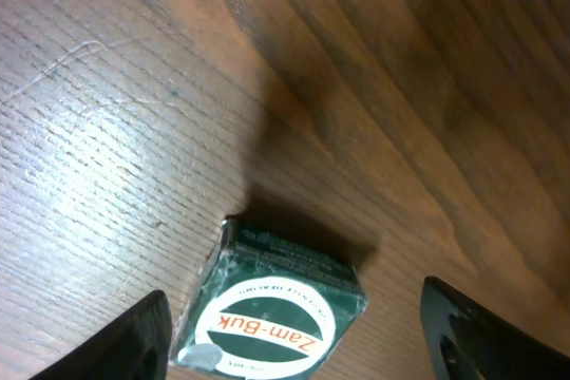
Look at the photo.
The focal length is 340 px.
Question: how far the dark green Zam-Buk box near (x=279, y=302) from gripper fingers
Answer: About 32 mm

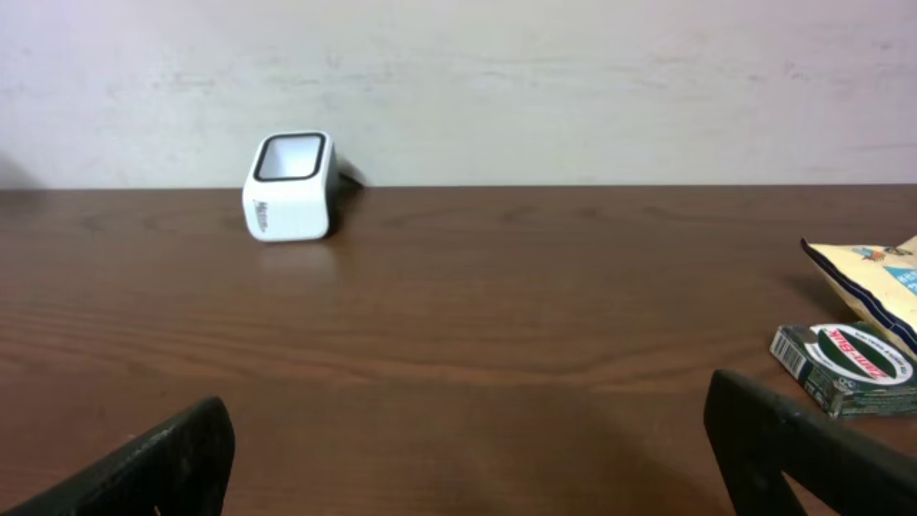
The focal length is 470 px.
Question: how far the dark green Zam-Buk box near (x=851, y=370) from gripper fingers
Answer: About 312 mm

